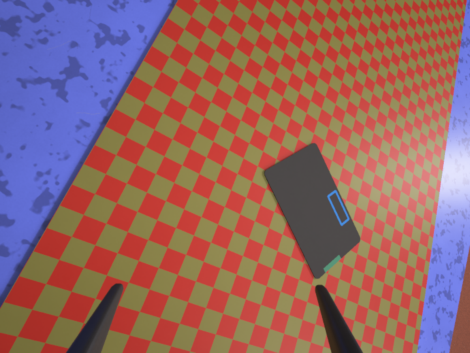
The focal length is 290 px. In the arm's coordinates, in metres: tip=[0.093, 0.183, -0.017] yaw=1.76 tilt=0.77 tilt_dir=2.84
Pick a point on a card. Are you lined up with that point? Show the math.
Card: pixel (313, 208)
Going straight down, the gripper lands at: (182, 267)
Gap right in the image ≈ 0.096 m
Gap up in the image ≈ 0.036 m
Image right, in the arm's axes = (cos(yaw), sin(yaw)) = (cos(1.76), sin(1.76)) = (-0.188, 0.982)
Image up, in the arm's axes = (-sin(yaw), cos(yaw)) = (-0.982, -0.188)
Move = gap right × image right + gap up × image up = 0.096 × (-0.188, 0.982) + 0.036 × (-0.982, -0.188) = (-0.053, 0.088) m
Goal = tip + move = (0.093, 0.183) + (-0.053, 0.088) = (0.040, 0.271) m
Distance to move = √((-0.053)² + 0.088²) = 0.103 m
Lined up (within 0.02 m)? 0.103 ≥ 0.02, so no
